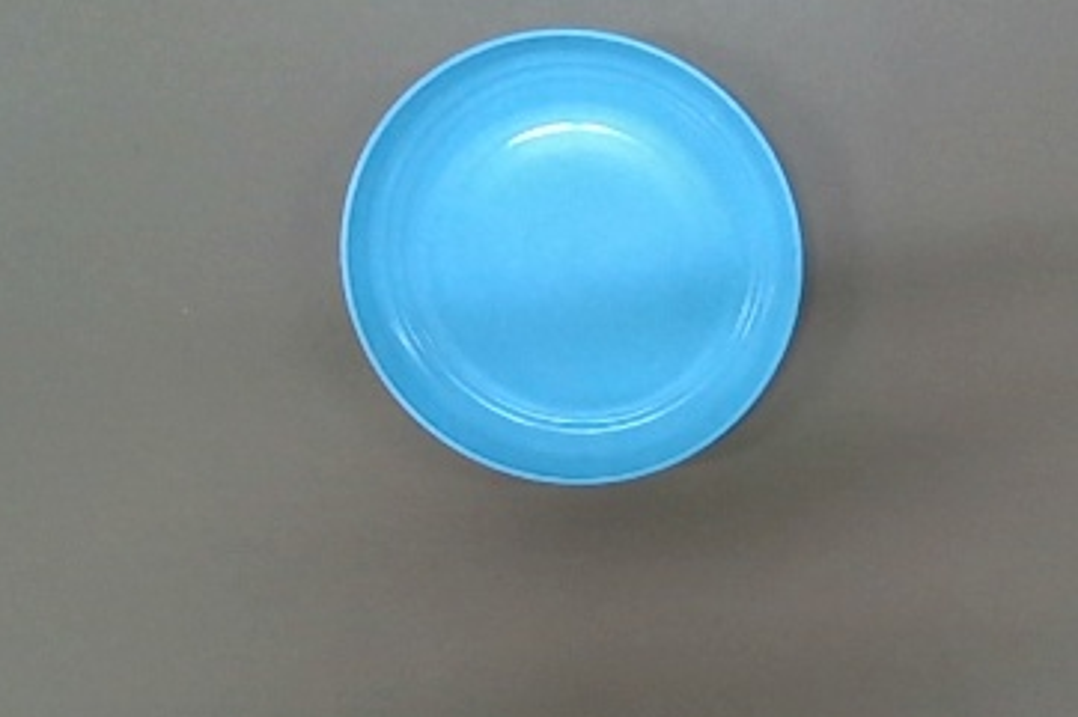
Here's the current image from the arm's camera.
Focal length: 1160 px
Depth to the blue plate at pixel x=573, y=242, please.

51 cm.

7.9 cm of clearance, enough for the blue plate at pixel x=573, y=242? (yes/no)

No.

